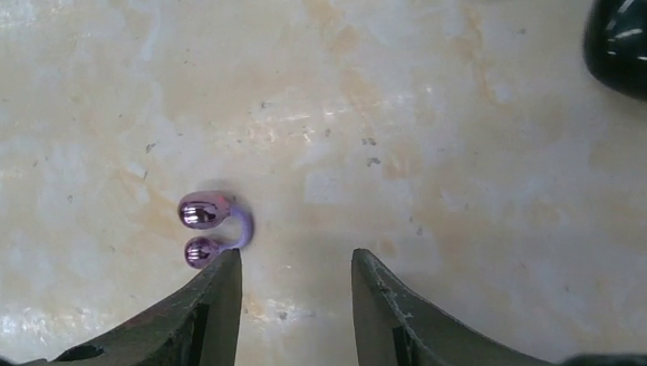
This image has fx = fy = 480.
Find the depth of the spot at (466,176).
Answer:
Maybe 15.9 cm.
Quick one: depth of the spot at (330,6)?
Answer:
Estimated at 16.6 cm.
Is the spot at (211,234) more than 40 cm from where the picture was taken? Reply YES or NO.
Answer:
NO
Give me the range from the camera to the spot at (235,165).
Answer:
It's roughly 18.0 cm from the lens.
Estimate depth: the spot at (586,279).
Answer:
Somewhere near 15.3 cm.
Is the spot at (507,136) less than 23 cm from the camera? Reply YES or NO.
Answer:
YES
